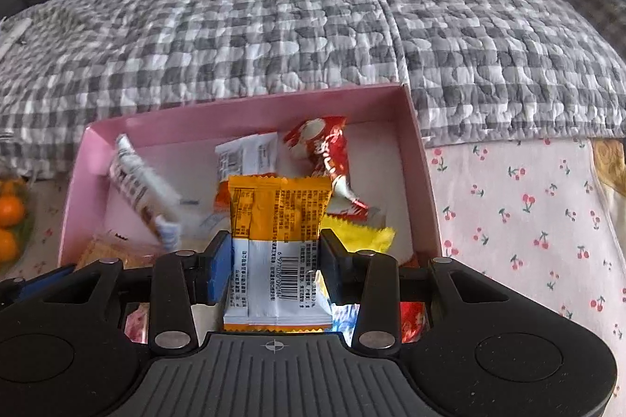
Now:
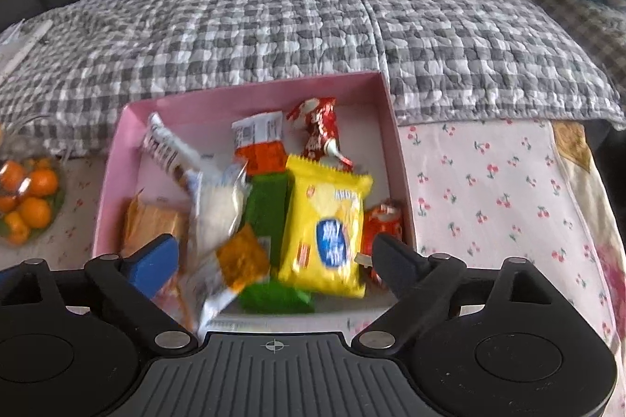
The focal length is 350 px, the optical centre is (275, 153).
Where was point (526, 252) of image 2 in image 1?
[564, 303]
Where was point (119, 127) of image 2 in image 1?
[80, 151]
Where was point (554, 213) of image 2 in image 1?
[594, 252]
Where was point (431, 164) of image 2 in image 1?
[459, 195]
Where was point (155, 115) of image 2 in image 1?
[123, 137]
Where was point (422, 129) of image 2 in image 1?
[448, 152]
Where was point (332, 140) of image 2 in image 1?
[342, 177]
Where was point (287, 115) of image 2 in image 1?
[284, 138]
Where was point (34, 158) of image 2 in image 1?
[1, 178]
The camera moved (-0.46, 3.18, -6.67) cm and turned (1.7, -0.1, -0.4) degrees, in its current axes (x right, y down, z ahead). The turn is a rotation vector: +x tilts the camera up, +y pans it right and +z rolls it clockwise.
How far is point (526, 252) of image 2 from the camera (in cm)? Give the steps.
Match in image 1: (564, 303)
Lens distortion: too large to triangulate
Depth by eye ≈ 23.7 cm
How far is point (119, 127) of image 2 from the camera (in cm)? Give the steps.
Match in image 1: (80, 151)
Lens distortion: too large to triangulate
Depth by eye ≈ 32.0 cm
